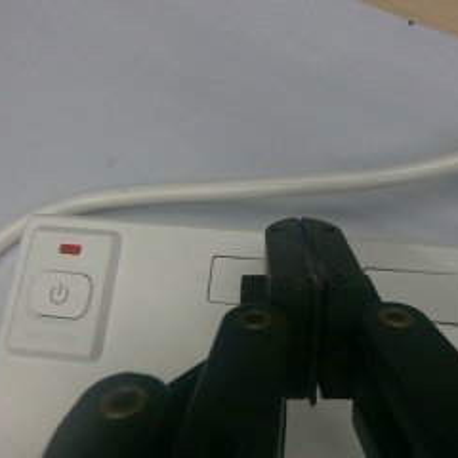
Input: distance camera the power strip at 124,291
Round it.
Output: Approximately 0.12 m.
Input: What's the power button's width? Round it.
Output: Approximately 0.02 m.
